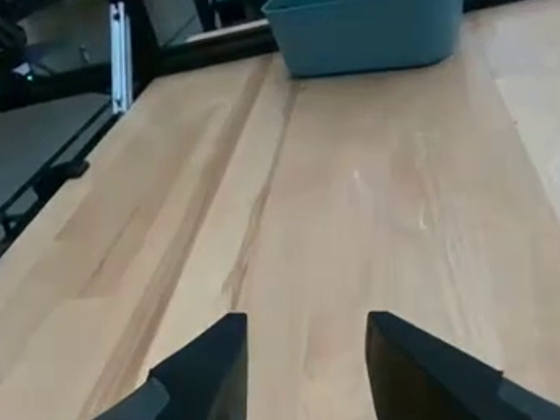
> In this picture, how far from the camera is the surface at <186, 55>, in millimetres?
About 743 mm from the camera.
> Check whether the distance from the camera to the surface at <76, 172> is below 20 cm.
nope
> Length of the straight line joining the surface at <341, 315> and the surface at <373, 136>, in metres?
approx 0.207 m
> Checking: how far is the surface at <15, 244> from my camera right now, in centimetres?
Looks like 44.1 cm.
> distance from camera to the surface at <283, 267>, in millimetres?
Its depth is about 329 mm.
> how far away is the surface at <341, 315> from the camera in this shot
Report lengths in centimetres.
About 28.3 cm.
